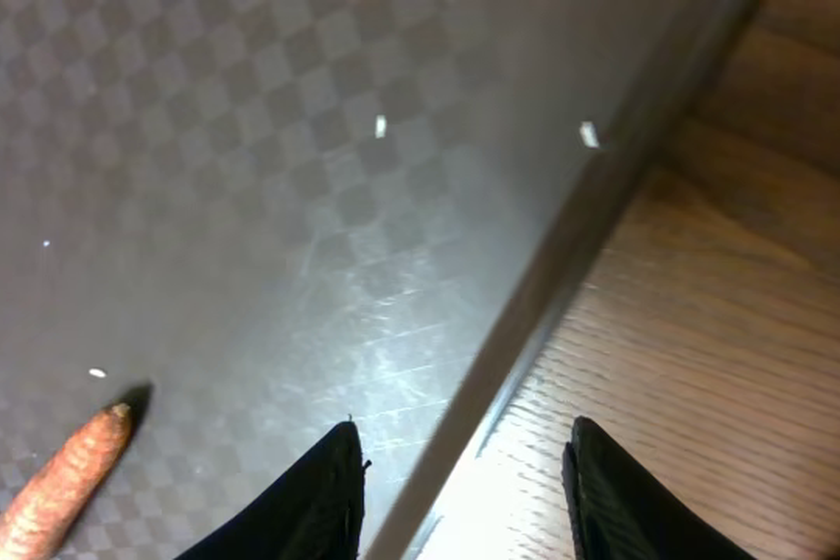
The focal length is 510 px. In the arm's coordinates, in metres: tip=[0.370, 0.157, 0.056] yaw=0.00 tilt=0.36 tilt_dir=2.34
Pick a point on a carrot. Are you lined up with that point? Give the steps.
Carrot: pixel (27, 535)
Going straight down, the gripper lands at: (509, 355)
Gap right in the image ≈ -0.198 m
Gap up in the image ≈ -0.093 m
Image right, in the arm's axes = (cos(yaw), sin(yaw)) = (cos(0.00), sin(0.00)) = (1.000, 0.000)
Image up, in the arm's axes = (-sin(yaw), cos(yaw)) = (0.000, 1.000)
Move = gap right * image right + gap up * image up = -0.198 * (1.000, 0.000) + (-0.093) * (0.000, 1.000) = (-0.198, -0.093) m
Goal = tip + move = (0.370, 0.157) + (-0.198, -0.093) = (0.172, 0.064) m
Distance to move = sqrt((-0.198)^2 + (-0.093)^2) = 0.219 m
Lined up (within 0.02 m)? 0.219 >= 0.02, so no
